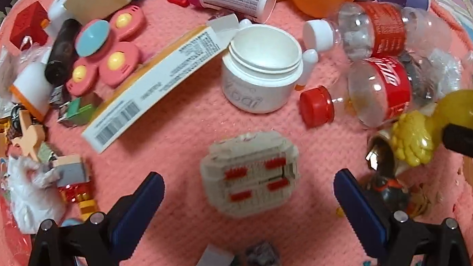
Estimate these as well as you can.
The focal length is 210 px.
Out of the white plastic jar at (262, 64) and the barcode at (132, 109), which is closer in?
the barcode
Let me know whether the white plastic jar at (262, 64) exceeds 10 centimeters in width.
no
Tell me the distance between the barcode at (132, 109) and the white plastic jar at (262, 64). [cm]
9.2 centimeters
